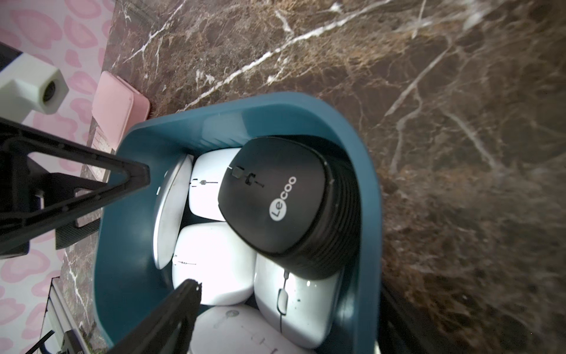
delta to the black mouse at (268, 196) (gripper frame) = 0.3in to the left, 1.2in up, 1.2in forward
approach-axis distance from the jaw tips to the pale mice at (214, 263) = 1.7in
side shift to align with the pale mice at (214, 263) = 2.0in to the left
